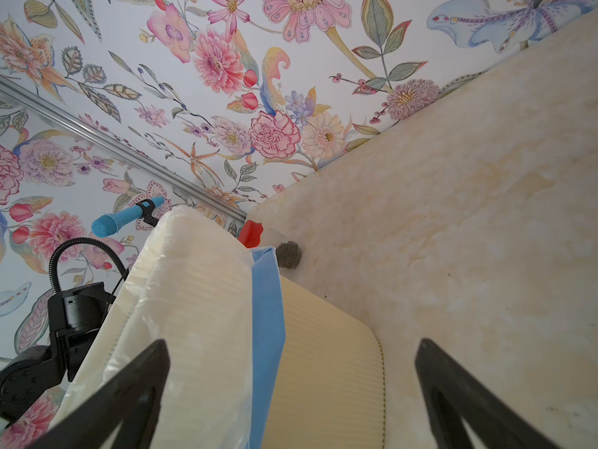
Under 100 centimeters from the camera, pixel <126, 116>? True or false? True
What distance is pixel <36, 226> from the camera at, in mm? The camera is 659 millimeters from pixel <36, 226>.
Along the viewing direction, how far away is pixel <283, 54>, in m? It's roughly 0.443 meters from the lens.
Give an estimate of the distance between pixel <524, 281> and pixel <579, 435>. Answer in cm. roughly 11.2 centimeters
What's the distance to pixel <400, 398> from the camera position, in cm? 30.3 centimeters or so.
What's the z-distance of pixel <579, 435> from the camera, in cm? Depth: 19.9 centimeters.
